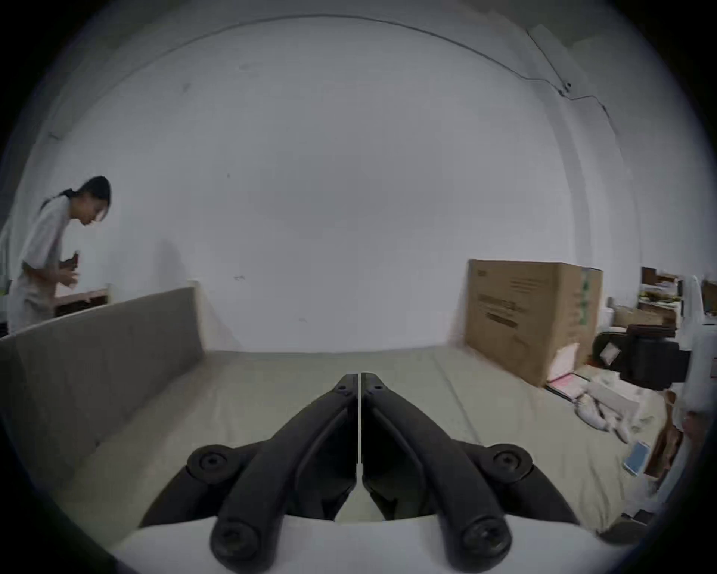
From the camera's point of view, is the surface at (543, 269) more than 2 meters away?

no

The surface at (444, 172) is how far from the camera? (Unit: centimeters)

105.5 centimeters

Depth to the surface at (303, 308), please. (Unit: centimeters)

103.7 centimeters

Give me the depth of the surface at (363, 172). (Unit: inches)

39.3 inches

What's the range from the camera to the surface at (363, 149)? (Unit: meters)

0.982 meters

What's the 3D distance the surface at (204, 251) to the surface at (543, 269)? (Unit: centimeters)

157.6 centimeters

